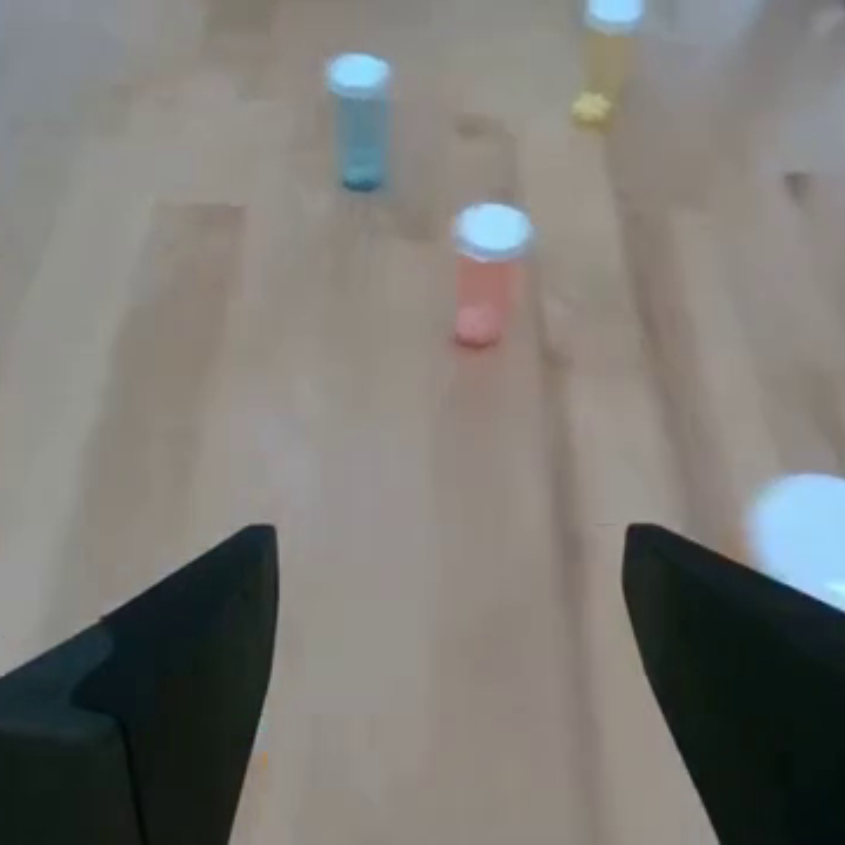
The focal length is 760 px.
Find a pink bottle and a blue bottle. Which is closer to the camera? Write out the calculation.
Pink bottle: at (491, 226), depth ≈ 29.0 cm
Blue bottle: at (357, 71), depth ≈ 34.6 cm
Compare the depths: 29.0 < 34.6
Answer: pink bottle
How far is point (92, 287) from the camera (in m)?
0.354
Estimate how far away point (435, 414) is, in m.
0.316
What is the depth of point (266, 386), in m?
0.324
